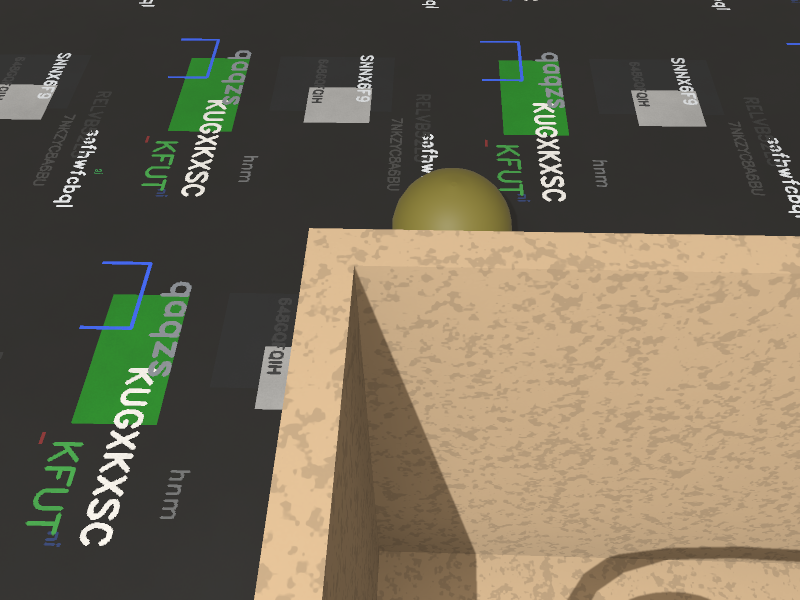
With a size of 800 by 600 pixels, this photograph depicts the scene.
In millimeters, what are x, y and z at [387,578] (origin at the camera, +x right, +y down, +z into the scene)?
(-5, 105, 308)

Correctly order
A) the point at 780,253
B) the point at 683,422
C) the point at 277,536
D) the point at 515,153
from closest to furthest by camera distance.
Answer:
the point at 277,536, the point at 780,253, the point at 683,422, the point at 515,153

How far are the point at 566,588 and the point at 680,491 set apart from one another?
66 mm

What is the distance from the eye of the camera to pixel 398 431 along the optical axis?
9.54 inches

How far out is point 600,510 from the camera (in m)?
0.279

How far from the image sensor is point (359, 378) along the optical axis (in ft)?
0.674

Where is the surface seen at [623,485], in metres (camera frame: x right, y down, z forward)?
(0.073, 0.060, 0.264)

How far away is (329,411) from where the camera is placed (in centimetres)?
16.1

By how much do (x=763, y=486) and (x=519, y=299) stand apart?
5.01 inches

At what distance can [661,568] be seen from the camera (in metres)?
0.309

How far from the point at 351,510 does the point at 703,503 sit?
0.462 feet

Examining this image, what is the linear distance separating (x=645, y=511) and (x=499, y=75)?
0.315 meters

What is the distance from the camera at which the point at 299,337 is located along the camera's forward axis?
6.78 inches

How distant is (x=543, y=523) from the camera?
28.9 cm

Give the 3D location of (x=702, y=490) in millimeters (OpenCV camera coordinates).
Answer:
(98, 62, 265)

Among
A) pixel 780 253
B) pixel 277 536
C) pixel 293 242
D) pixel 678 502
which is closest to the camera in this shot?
pixel 277 536

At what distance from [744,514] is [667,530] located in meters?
0.027

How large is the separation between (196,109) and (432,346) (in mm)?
338

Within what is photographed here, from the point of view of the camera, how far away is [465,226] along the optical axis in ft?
1.178

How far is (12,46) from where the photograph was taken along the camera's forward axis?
0.537 meters

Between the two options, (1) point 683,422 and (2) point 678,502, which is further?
(2) point 678,502

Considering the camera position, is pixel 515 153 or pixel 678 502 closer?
pixel 678 502

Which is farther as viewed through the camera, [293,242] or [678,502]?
[293,242]
